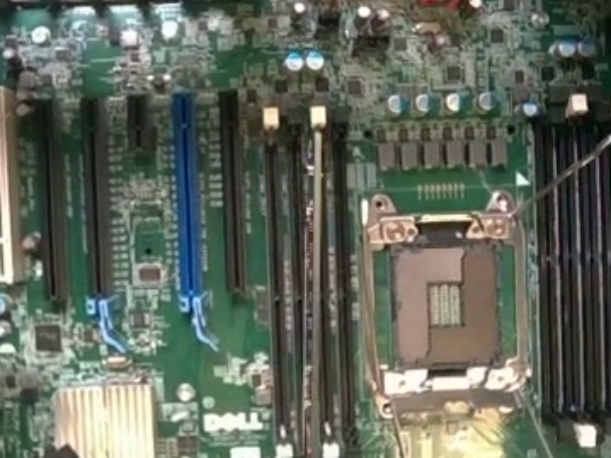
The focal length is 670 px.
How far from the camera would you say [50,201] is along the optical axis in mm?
291

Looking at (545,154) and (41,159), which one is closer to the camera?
(41,159)

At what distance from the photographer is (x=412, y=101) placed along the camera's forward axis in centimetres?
31.2

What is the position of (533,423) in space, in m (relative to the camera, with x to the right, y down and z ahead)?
(0.107, 0.091, 0.321)

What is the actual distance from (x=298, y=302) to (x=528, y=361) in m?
0.11

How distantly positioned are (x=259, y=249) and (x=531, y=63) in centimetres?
15.3

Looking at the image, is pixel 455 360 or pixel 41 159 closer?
pixel 41 159

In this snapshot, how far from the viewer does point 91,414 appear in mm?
294

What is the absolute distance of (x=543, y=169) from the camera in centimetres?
31.5

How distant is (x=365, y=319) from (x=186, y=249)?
88 millimetres

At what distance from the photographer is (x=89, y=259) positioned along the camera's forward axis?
0.971 feet

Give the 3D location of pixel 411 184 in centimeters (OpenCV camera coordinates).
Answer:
(4.8, -2.0, 31.4)

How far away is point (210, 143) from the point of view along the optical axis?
305 mm

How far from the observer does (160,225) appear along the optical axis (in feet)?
1.00

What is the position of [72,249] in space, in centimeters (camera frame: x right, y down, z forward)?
(-10.7, 0.9, 30.0)

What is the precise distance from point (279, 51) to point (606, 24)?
0.15 meters

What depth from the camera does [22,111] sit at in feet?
0.94

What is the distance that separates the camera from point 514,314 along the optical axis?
0.32 m

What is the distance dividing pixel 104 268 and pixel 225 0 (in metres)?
0.13
